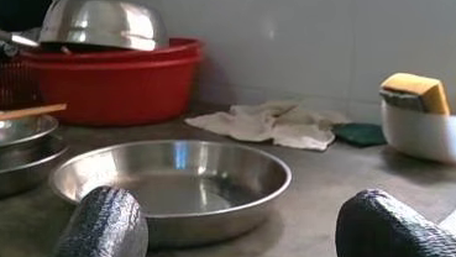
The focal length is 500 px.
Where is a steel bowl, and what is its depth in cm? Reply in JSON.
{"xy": [78, 22], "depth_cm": 72.4}
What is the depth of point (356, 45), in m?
0.699
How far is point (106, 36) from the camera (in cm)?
71.5
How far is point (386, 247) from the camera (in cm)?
8.2
